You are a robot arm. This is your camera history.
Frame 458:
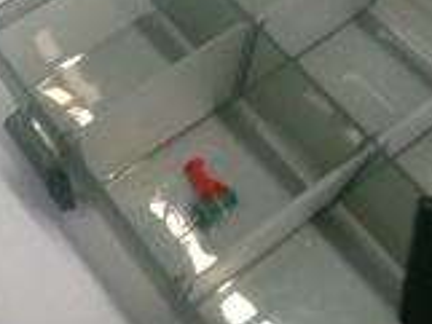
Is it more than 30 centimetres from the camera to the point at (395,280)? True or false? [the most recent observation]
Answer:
false
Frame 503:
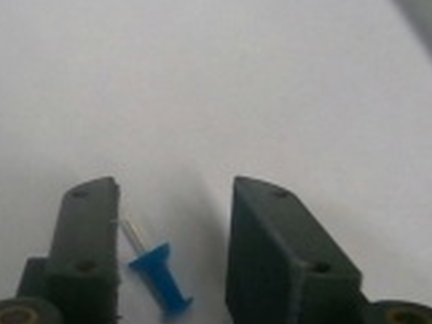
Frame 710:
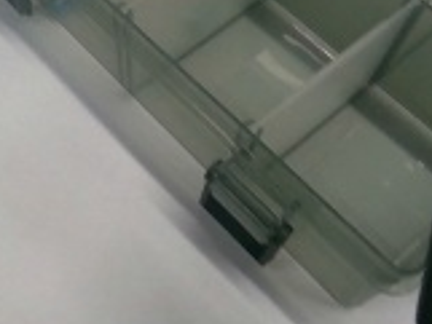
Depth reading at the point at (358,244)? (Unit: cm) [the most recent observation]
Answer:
14
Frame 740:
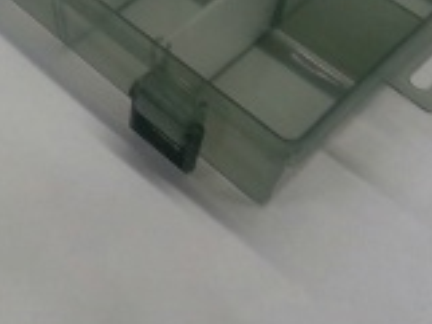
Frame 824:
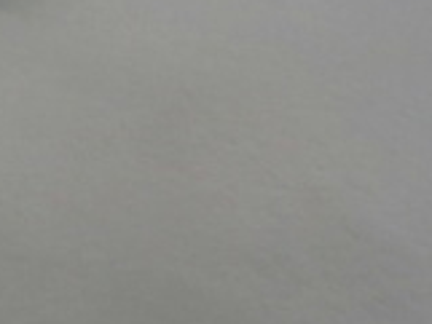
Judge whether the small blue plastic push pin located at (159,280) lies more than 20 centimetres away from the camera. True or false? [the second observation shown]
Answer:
false
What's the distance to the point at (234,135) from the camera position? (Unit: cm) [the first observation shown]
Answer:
20
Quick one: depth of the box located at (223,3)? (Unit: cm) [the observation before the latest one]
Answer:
19
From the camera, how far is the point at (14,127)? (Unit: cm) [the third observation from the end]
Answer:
18
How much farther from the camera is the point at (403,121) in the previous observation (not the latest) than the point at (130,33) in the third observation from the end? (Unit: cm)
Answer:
7
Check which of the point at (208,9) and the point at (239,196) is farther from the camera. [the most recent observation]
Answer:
point at (208,9)
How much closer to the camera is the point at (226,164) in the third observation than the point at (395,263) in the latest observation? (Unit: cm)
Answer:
3
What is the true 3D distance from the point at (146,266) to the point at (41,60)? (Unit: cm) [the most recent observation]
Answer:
9
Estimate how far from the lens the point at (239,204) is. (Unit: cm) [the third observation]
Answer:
15
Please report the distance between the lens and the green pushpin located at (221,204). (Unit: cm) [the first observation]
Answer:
19
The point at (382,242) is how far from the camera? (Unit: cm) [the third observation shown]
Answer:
18
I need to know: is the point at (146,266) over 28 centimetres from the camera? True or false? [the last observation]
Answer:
false
